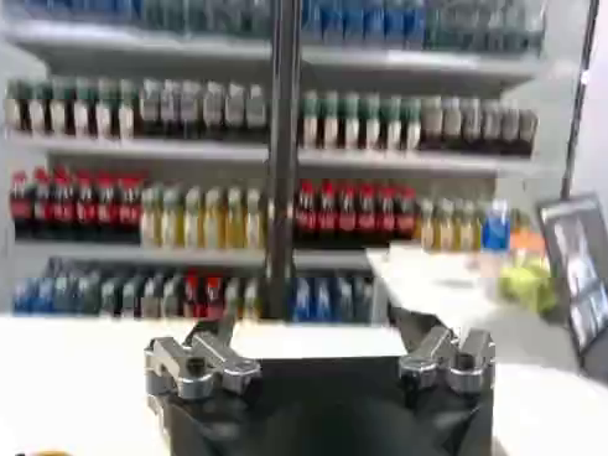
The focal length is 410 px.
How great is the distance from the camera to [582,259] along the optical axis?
0.694 m

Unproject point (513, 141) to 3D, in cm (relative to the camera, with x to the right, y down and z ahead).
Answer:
(76.3, -31.3, 148.8)

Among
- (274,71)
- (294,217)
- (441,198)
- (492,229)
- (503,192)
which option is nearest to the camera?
(492,229)

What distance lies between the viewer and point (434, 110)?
1.438 metres

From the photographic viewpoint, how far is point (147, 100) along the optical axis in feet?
4.503

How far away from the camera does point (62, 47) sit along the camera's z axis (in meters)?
1.383

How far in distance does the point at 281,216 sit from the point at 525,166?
892mm

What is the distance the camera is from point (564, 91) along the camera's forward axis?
1.694m

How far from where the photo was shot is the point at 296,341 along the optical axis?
2.115ft

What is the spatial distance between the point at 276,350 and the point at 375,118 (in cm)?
103.0

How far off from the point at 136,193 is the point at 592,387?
1.336m

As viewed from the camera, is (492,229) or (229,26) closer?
(492,229)

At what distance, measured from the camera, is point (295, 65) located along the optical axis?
4.092ft

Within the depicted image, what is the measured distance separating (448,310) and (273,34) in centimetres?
95.4

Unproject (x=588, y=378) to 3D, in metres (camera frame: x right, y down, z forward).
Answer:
(0.410, 0.216, 0.577)

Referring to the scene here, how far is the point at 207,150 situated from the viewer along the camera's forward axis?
1.367 metres

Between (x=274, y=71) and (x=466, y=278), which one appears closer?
(x=466, y=278)

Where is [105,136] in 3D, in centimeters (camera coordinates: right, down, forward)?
(-66.6, -30.5, 138.2)

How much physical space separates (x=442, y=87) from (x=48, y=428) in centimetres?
169.0

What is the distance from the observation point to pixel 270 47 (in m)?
1.347

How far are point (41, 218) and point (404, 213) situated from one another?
4.092ft

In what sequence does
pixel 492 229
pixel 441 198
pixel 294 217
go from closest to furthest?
pixel 492 229 → pixel 294 217 → pixel 441 198

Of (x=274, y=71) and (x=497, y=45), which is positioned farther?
(x=497, y=45)
